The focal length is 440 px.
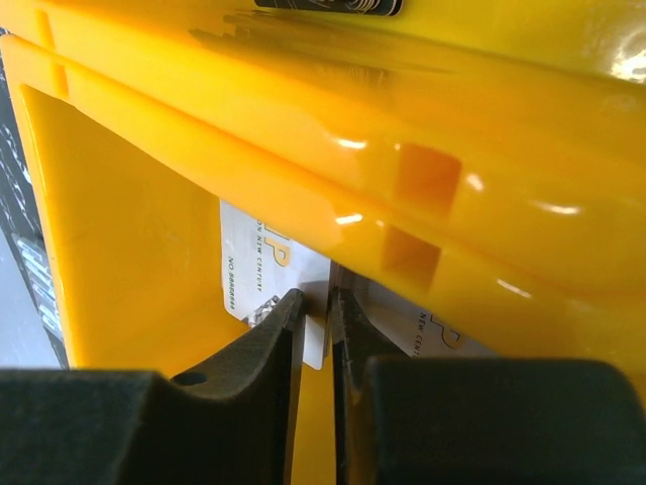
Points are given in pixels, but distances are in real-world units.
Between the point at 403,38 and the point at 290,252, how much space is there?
0.241 ft

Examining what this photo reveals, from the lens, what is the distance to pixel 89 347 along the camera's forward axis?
15.5cm

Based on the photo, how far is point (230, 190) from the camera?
0.067 m

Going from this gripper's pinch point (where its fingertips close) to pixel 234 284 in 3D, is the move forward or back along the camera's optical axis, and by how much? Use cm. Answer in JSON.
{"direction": "forward", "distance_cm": 2.8}

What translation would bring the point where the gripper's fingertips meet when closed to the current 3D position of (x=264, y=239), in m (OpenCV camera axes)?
(-0.018, -0.020, 0.006)

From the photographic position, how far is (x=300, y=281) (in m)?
0.149

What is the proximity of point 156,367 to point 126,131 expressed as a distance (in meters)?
0.110

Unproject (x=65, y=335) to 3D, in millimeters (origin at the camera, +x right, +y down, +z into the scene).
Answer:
(-91, 33, 156)

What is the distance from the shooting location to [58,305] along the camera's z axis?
0.151 metres

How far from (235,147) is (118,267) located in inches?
4.16

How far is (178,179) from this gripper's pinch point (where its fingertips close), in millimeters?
63

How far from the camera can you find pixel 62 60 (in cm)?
9.2

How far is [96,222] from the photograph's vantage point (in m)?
0.139

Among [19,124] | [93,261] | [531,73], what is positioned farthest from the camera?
[93,261]

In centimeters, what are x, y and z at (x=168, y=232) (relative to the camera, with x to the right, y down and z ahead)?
(-5.5, -0.3, 15.9)

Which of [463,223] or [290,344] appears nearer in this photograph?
[463,223]

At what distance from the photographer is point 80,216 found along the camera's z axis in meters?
0.135

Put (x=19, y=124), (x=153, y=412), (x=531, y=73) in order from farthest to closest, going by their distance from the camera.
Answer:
(x=19, y=124) > (x=531, y=73) > (x=153, y=412)

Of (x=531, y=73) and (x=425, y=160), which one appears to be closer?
(x=425, y=160)

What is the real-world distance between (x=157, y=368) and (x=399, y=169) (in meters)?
0.148

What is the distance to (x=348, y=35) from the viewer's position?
0.114m

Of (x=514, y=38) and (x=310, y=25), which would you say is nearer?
(x=514, y=38)

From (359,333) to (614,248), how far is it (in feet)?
0.208

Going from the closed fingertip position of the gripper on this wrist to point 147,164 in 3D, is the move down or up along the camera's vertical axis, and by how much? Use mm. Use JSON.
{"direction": "up", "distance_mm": 44}

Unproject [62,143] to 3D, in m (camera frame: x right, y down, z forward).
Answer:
(-0.071, -0.027, 0.122)

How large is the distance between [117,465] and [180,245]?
14.1cm

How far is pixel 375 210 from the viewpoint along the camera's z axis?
0.167 feet
